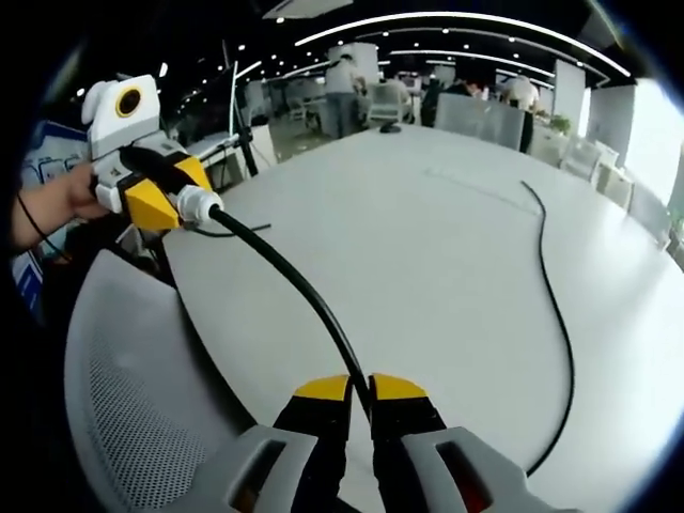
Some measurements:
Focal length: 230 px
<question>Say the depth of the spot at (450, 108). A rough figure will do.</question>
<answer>86 cm</answer>
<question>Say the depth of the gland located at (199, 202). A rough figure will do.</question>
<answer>10 cm</answer>
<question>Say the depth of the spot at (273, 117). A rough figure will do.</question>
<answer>432 cm</answer>
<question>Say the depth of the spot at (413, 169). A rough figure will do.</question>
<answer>54 cm</answer>
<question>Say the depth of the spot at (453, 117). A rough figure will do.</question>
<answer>87 cm</answer>
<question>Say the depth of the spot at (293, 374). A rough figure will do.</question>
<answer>21 cm</answer>
